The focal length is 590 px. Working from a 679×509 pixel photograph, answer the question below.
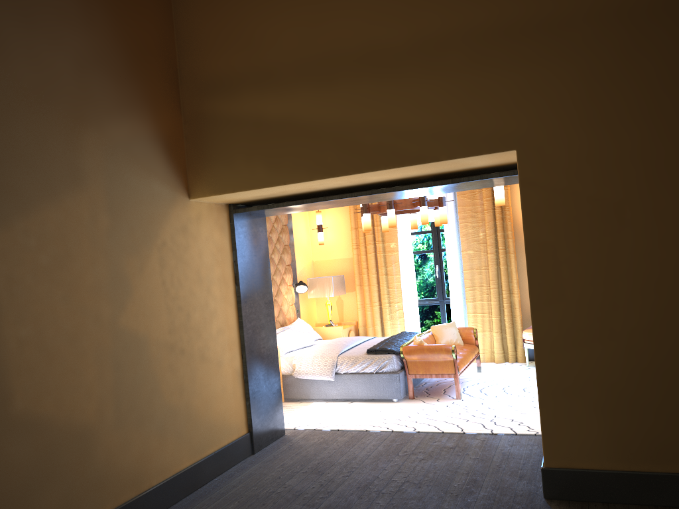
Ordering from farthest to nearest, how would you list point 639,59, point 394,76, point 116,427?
1. point 394,76
2. point 116,427
3. point 639,59

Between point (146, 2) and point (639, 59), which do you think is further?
point (146, 2)

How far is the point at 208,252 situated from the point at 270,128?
116cm

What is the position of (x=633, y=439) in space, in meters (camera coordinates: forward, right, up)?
(3.50, 1.75, -1.03)

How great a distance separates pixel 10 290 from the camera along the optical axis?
311 cm

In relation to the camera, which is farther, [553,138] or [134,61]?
[134,61]

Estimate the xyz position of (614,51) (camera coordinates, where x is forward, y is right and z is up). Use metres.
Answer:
(3.47, 1.62, 1.27)

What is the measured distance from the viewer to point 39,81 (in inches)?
134

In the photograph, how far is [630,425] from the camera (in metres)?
3.51

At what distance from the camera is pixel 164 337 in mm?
4218

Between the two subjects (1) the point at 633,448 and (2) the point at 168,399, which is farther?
(2) the point at 168,399

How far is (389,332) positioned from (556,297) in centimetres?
532

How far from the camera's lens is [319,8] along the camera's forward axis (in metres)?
4.16

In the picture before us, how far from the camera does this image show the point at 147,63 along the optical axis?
169 inches

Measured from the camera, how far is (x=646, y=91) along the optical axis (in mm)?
3413

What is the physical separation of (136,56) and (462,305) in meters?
5.76

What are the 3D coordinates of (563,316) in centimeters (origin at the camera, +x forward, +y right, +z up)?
(363, 138, -31)

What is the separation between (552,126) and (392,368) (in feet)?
11.8

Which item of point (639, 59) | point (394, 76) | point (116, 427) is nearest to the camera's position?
point (639, 59)

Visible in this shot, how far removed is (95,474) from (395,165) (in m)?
2.72

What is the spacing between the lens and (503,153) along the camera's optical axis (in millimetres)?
3776

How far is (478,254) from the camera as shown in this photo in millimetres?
8400

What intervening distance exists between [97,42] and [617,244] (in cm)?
352
